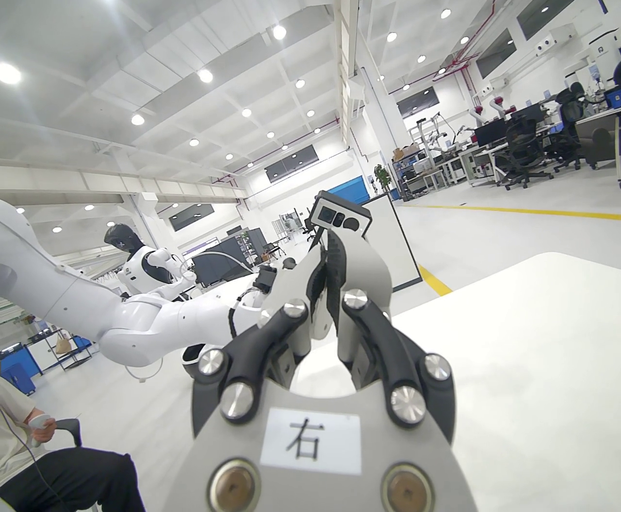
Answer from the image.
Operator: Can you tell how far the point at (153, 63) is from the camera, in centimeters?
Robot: The point at (153, 63) sits about 324.9 centimeters away.
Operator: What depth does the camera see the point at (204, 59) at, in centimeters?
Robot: 354.8 centimeters, roughly.
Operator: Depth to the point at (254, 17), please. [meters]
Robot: About 3.228 meters from the camera.
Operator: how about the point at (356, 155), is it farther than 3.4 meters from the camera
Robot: Yes.
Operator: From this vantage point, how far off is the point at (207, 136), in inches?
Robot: I'd say 217.7 inches.
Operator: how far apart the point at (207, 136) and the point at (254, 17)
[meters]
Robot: The distance is about 2.955 meters.
